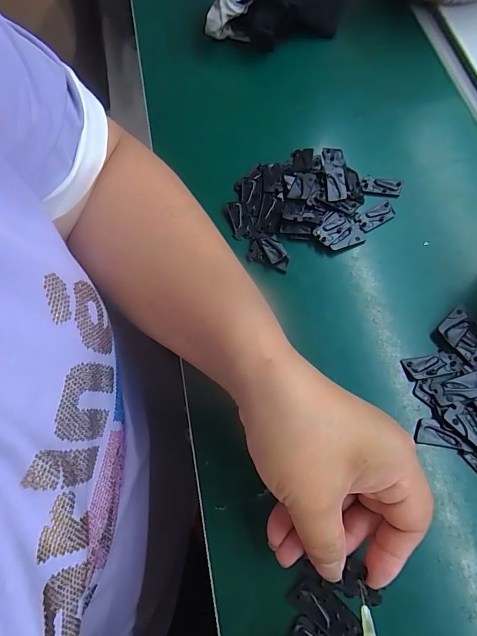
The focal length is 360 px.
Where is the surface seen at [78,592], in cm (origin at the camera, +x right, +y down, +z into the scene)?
(-7.9, 13.6, 18.0)

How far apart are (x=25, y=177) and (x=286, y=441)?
7.42 inches

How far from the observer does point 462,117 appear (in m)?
0.337

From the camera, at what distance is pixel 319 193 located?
299mm

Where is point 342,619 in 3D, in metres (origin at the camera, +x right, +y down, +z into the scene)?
(0.058, 0.168, 0.202)

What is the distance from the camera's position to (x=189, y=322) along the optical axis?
21.2 centimetres

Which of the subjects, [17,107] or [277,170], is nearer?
[17,107]

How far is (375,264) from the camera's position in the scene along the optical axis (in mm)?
287

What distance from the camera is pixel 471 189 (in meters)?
0.306

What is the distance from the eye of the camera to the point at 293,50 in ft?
1.241

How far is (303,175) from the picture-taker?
306mm

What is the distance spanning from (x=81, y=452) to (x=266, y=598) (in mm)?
137

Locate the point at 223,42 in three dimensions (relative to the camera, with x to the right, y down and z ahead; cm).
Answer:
(-1.6, -29.8, 39.2)

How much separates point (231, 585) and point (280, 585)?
0.029 m

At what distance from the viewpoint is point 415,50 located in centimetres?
36.9

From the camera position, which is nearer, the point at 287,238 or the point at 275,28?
the point at 287,238

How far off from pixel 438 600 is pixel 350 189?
28.7 centimetres

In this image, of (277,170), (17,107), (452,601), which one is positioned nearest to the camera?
(17,107)

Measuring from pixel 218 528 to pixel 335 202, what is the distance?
10.01 inches

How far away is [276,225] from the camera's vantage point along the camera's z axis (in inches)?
11.64

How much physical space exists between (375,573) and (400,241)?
0.227 meters

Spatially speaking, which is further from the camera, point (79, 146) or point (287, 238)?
point (287, 238)

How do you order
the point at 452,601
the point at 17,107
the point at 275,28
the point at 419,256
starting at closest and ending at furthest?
the point at 17,107 → the point at 452,601 → the point at 419,256 → the point at 275,28
